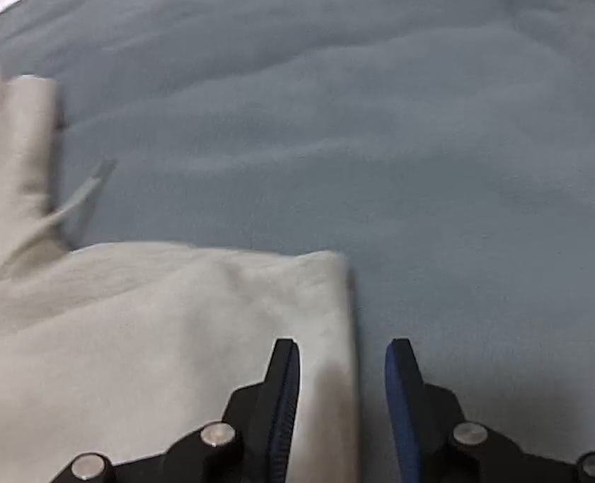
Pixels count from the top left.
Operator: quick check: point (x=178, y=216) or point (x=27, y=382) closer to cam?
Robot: Going with point (x=27, y=382).
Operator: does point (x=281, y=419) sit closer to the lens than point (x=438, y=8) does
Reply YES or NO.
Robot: YES
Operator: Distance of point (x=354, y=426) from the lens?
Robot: It's roughly 14.8 centimetres from the lens.
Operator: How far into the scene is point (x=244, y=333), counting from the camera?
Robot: About 17.1 centimetres.
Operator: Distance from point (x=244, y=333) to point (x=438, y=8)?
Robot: Around 28.7 centimetres, point to point.
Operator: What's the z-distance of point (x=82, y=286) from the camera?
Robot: About 20.5 centimetres.
